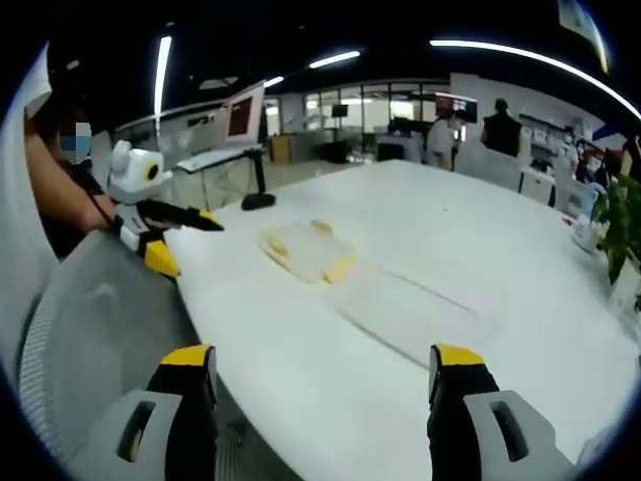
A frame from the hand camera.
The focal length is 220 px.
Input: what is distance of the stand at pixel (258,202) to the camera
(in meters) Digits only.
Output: 0.578
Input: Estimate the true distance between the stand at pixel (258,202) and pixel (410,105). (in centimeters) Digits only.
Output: 557.0
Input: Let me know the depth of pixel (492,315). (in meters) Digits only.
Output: 0.218
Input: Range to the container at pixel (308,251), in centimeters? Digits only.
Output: 37.9
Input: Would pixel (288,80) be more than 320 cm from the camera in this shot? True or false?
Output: true
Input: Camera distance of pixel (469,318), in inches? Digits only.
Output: 8.8
